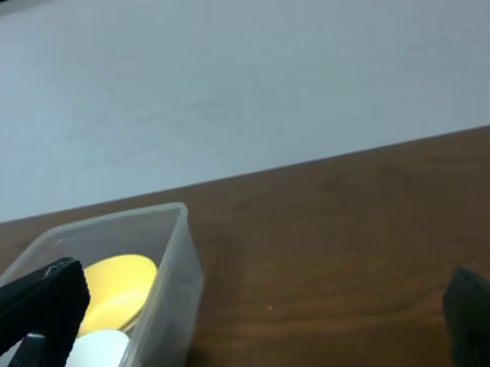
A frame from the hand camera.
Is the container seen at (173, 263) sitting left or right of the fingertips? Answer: Left
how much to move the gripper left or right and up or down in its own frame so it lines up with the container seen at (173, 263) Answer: Left by 80 millimeters; down by 159 millimeters
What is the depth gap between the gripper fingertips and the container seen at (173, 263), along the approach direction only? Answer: 199 millimeters
